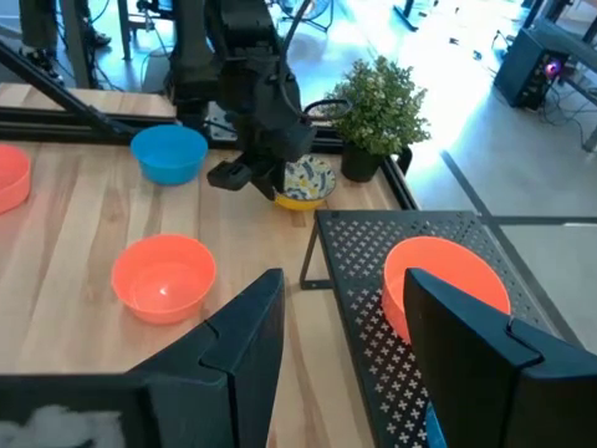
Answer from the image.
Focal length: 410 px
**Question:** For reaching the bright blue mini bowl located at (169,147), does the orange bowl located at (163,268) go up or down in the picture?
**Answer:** Up

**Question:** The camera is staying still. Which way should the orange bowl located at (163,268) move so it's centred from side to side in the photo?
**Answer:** Right

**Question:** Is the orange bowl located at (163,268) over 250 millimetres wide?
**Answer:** No

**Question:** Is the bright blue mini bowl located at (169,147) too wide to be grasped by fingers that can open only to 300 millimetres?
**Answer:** No

